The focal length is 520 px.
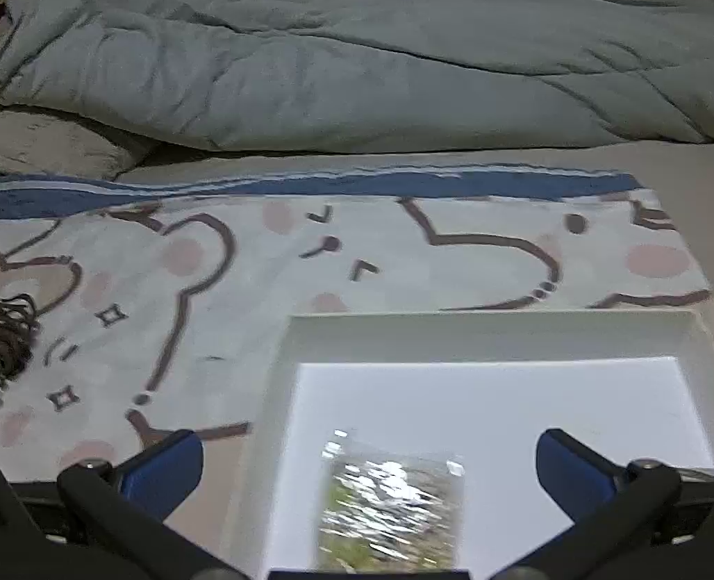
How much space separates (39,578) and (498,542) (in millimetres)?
281

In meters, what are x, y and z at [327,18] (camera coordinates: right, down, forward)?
(-0.047, -0.412, 0.707)

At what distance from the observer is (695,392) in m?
0.326

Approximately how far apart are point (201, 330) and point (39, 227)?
329 mm

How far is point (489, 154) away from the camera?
0.650 meters

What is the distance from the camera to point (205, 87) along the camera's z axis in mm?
659

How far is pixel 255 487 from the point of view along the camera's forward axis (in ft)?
0.943

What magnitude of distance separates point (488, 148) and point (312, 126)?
0.235 metres

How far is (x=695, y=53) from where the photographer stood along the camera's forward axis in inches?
23.46

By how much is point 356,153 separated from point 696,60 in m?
0.536

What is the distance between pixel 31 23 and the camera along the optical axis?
0.569m

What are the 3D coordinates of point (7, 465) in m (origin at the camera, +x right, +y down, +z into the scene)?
(-0.287, 0.139, 0.333)

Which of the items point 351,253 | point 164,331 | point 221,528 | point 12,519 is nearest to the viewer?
point 12,519

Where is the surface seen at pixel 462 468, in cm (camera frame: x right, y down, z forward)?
(6.8, 11.5, 31.6)

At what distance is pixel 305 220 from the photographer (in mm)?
509

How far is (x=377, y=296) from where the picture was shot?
1.482 feet

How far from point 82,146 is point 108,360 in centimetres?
40.2

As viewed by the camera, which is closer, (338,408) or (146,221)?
(338,408)

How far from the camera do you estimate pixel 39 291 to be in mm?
495

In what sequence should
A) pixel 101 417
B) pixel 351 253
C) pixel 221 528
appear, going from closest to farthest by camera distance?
1. pixel 221 528
2. pixel 101 417
3. pixel 351 253

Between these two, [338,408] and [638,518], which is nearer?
[638,518]

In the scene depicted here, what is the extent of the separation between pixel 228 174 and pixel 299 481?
1.540 feet

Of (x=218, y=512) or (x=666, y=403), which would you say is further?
(x=666, y=403)
